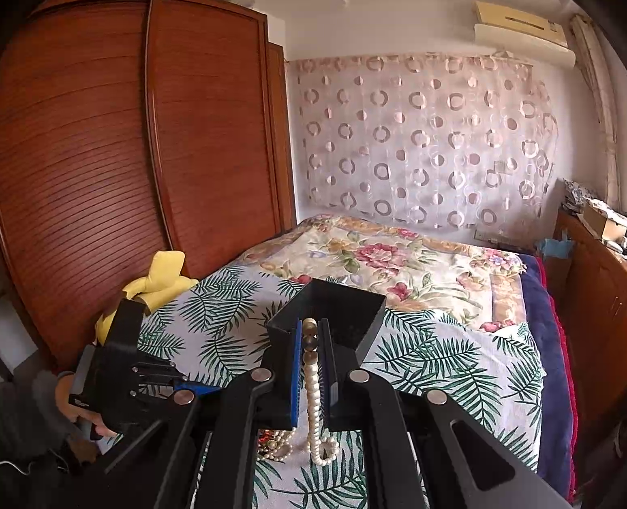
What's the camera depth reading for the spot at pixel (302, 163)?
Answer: ~2.32 m
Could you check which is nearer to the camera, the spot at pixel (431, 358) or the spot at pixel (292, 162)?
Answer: The spot at pixel (431, 358)
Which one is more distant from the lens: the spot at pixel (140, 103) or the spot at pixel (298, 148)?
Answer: The spot at pixel (298, 148)
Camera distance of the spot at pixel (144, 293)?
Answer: ~0.63 m
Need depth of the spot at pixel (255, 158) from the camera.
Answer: ~1.26 m
